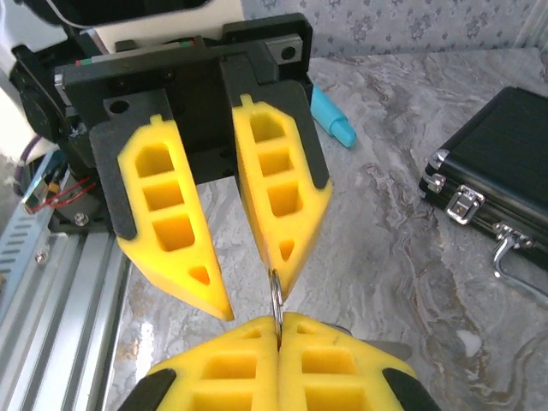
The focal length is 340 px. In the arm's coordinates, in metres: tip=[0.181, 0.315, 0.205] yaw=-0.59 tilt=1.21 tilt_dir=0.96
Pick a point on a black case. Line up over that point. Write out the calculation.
Black case: at (485, 175)
Spot straight below the gripper: below the picture
Gap right in the picture ~ 0.204 m
Gap up in the picture ~ 0.197 m
Picture right, in the arm's axes = (cos(yaw), sin(yaw)) = (cos(-0.59), sin(-0.59)) = (0.831, -0.556)
Picture up, in the arm's axes = (-sin(yaw), cos(yaw)) = (0.556, 0.831)
Move = gap right * picture right + gap up * picture up = 0.204 * (0.831, -0.556) + 0.197 * (0.556, 0.831) = (0.279, 0.050) m
Goal = tip + move = (0.181, 0.315) + (0.279, 0.050) = (0.460, 0.365) m
Length of the move = sqrt(0.279**2 + 0.050**2) = 0.283 m
Lined up before moving (within 0.02 m)? 0.283 >= 0.02, so no
